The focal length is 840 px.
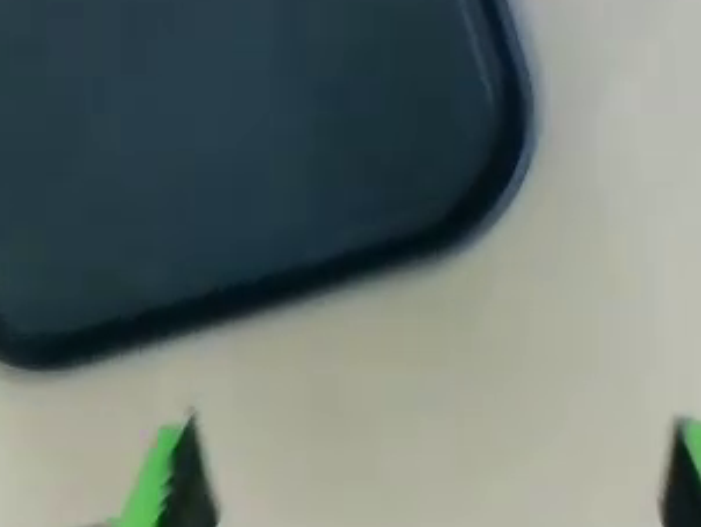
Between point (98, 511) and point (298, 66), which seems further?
point (98, 511)

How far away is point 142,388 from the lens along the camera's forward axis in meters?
0.342

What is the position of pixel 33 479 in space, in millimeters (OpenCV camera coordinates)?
(-143, 97, 353)

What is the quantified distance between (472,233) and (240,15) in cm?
12.2

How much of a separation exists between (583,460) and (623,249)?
89 millimetres

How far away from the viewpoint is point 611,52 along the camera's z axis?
0.305 m

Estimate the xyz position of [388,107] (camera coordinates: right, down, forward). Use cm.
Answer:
(1.4, -5.8, 31.3)

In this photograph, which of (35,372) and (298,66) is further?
(35,372)

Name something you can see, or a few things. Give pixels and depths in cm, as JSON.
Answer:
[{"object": "tray", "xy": [140, 49], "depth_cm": 31.8}]

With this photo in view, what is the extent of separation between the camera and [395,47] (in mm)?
309

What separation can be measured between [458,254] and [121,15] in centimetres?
16.3

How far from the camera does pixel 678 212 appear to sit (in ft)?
1.028

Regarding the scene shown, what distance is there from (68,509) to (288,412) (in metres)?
0.114

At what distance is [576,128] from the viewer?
0.311 metres

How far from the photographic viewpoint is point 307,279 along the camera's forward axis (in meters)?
0.324

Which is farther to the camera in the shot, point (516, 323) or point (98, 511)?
point (98, 511)

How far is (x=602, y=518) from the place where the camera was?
13.26 inches

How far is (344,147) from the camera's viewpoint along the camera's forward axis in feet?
1.039
